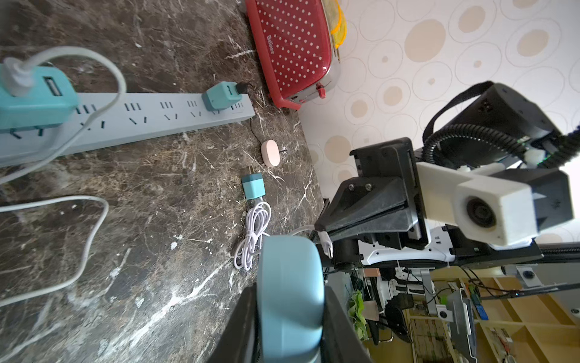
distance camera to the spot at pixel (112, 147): 223 millimetres
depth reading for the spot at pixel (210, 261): 303 millimetres
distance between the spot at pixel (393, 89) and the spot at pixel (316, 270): 766 millimetres
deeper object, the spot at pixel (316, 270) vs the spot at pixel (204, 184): the spot at pixel (204, 184)
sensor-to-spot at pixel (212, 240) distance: 314 millimetres
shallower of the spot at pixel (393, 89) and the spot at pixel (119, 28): the spot at pixel (119, 28)
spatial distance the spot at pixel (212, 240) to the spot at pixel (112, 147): 169 millimetres
